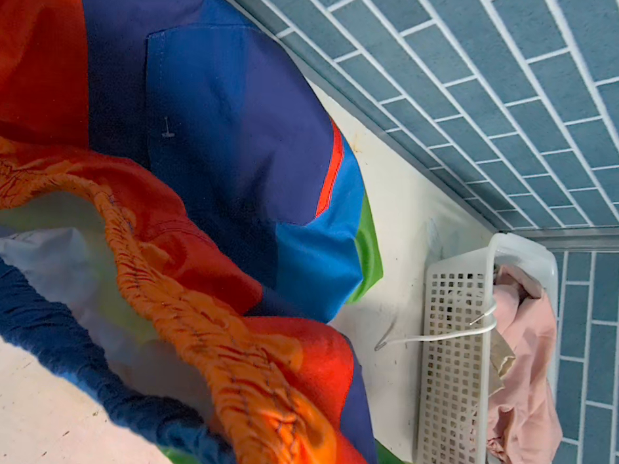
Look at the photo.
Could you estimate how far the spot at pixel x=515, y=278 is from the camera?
About 0.645 m from the camera.
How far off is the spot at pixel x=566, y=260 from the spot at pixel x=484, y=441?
Just about 0.446 m.
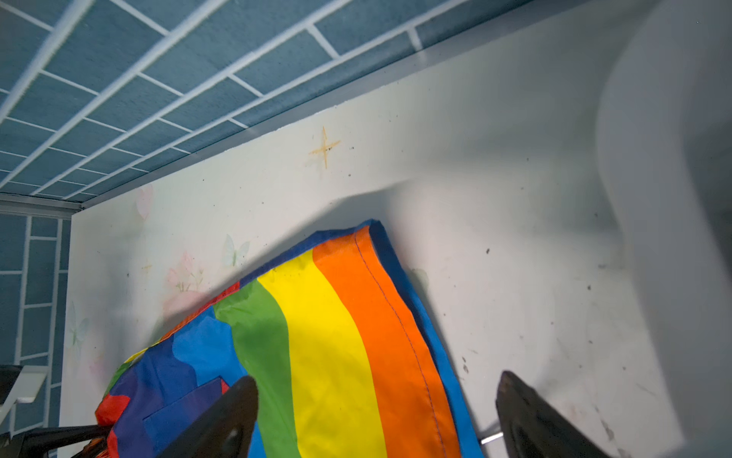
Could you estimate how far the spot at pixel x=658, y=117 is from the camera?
About 0.131 m from the camera.
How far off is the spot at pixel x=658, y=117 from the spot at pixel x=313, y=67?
Just about 0.232 m.
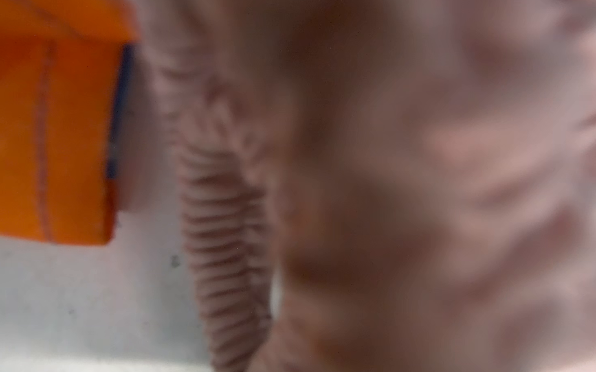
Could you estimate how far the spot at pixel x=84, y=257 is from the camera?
About 0.070 m from the camera.
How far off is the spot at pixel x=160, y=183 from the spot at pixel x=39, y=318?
Just about 0.051 m.
